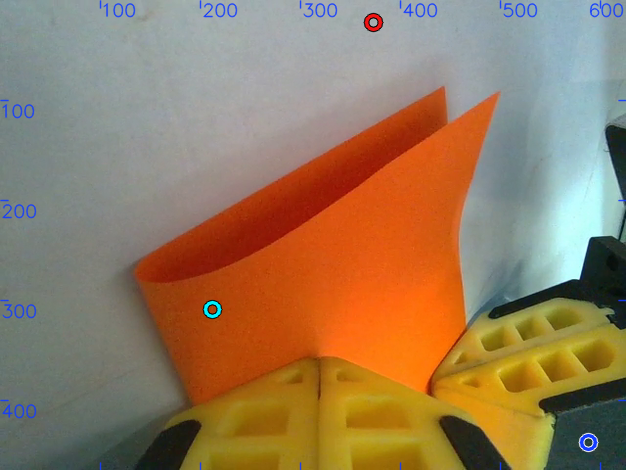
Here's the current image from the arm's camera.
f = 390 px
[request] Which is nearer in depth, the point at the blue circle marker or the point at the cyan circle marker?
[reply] The point at the cyan circle marker
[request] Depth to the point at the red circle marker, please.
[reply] About 3.3 in
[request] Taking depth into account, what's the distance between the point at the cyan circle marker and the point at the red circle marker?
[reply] About 2.7 in
